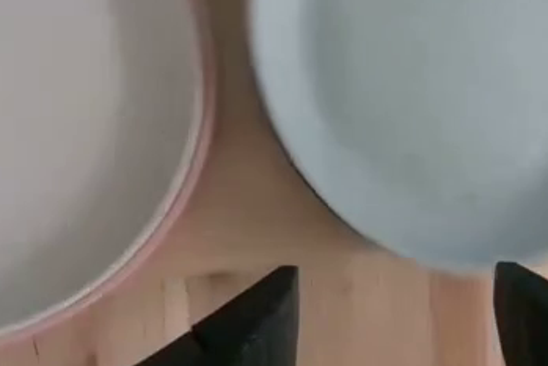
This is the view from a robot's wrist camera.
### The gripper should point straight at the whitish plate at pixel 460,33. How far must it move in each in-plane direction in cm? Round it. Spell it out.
Right four centimetres, then up four centimetres

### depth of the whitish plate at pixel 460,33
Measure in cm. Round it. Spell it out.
Twenty-four centimetres

